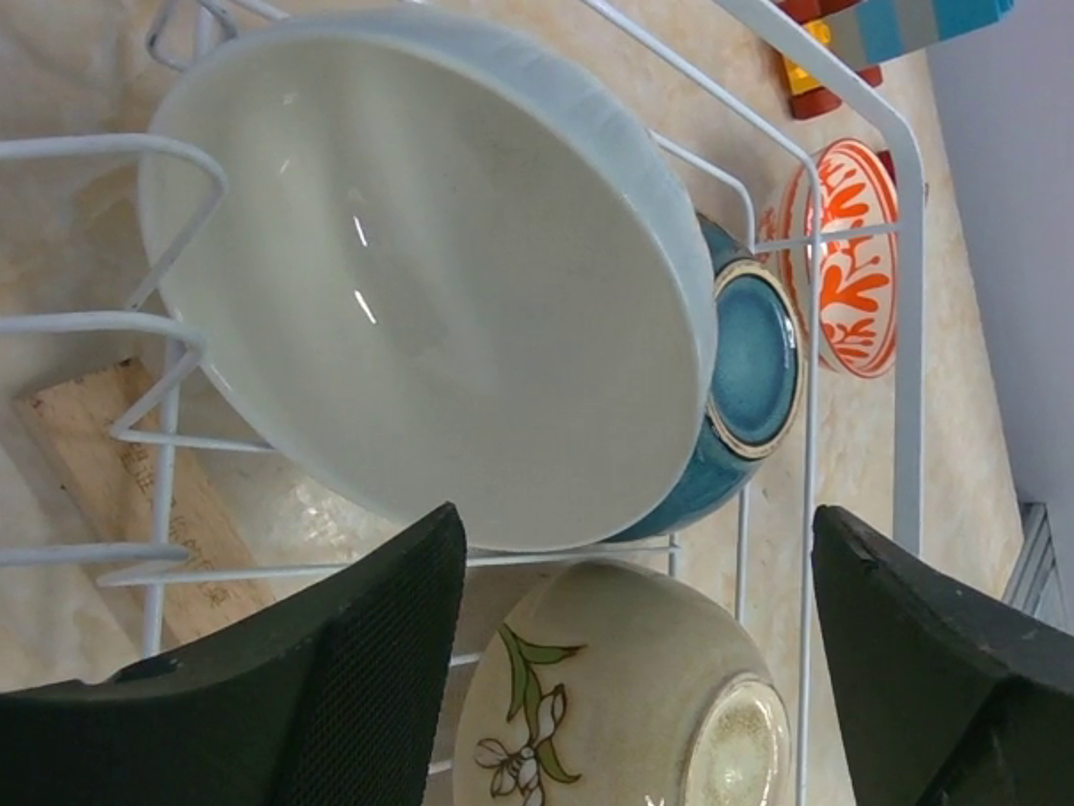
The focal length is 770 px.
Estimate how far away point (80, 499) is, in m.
0.177
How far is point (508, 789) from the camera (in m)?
0.215
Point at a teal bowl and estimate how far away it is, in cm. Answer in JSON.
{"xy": [760, 345], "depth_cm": 23.9}
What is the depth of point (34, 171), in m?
0.178
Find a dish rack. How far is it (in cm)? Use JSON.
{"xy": [153, 554], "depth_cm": 18.0}
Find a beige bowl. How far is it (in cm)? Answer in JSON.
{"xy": [623, 719], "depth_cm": 21.2}
